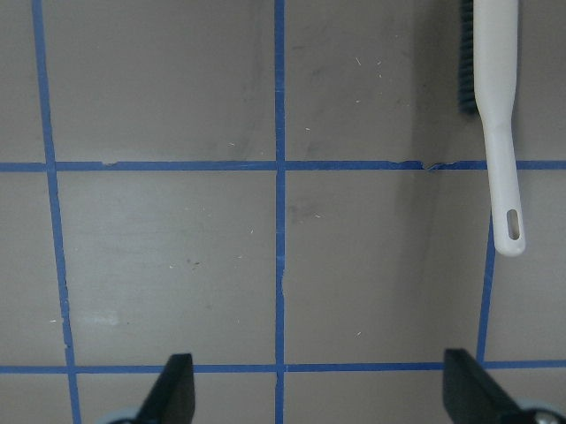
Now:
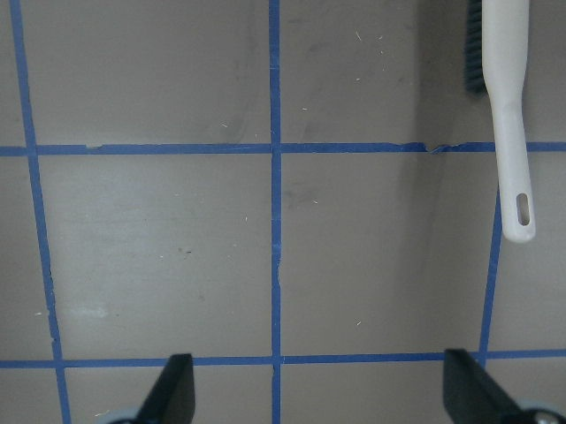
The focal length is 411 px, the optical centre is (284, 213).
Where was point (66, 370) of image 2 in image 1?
[78, 376]
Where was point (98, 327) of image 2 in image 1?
[109, 334]
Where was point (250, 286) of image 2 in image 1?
[255, 296]
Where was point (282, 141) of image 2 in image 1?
[286, 159]
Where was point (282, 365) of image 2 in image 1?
[285, 373]
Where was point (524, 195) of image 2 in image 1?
[514, 211]
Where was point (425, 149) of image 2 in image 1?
[422, 167]
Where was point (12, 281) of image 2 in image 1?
[29, 290]
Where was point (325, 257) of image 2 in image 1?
[327, 269]
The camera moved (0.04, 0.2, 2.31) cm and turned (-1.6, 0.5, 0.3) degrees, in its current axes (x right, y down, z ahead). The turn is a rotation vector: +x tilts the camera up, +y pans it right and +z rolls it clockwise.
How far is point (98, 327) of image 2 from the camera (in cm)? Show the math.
Same point in image 1: (109, 334)
Lens distortion: small
With the camera's turn undone = (109, 334) rotated by (1.6, -0.5, -0.3) degrees = (107, 323)
Shift in x = 107 - 98 = 9 px, too small to triangulate
Estimated depth ≈ 45.3 cm
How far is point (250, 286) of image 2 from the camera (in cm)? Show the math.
Same point in image 1: (255, 296)
Lens distortion: small
With the camera's turn undone = (255, 296) rotated by (1.6, -0.5, -0.3) degrees = (252, 284)
Shift in x = 252 - 250 = 2 px, too small to triangulate
Estimated depth ≈ 44.7 cm
